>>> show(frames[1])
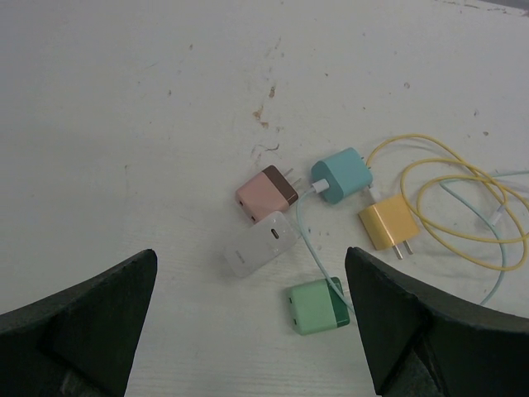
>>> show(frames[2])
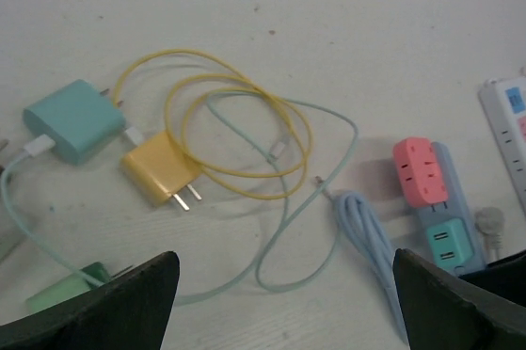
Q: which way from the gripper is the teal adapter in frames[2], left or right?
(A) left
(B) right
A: A
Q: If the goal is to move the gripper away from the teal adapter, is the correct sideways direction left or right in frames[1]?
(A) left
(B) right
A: A
